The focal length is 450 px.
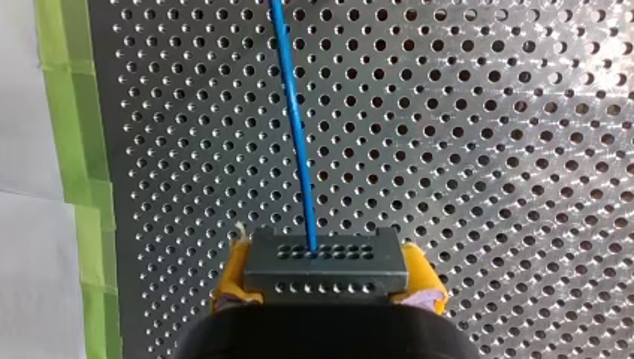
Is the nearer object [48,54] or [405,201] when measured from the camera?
[405,201]

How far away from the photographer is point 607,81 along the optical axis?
0.995 feet

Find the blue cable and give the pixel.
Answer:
(295, 127)

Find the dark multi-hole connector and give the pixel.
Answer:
(326, 253)

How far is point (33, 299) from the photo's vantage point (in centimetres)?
47.1

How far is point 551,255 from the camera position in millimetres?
345

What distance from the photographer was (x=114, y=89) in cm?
37.7

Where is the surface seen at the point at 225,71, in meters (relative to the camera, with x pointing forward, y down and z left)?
(0.358, -0.096, 0.074)

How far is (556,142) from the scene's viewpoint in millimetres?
321

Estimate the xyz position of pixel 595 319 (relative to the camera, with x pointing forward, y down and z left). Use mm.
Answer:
(354, 100, -217)

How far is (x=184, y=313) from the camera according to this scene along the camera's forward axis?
0.43 meters

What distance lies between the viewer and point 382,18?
0.32 m

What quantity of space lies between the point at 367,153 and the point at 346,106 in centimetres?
3.9

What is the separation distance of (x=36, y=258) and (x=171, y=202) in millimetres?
170

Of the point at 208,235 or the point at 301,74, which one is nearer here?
the point at 301,74

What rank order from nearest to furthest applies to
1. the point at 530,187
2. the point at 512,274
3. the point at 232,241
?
the point at 530,187, the point at 512,274, the point at 232,241

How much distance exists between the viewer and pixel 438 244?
1.180 feet

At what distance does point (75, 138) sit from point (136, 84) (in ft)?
0.27

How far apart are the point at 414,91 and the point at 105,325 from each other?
373 millimetres
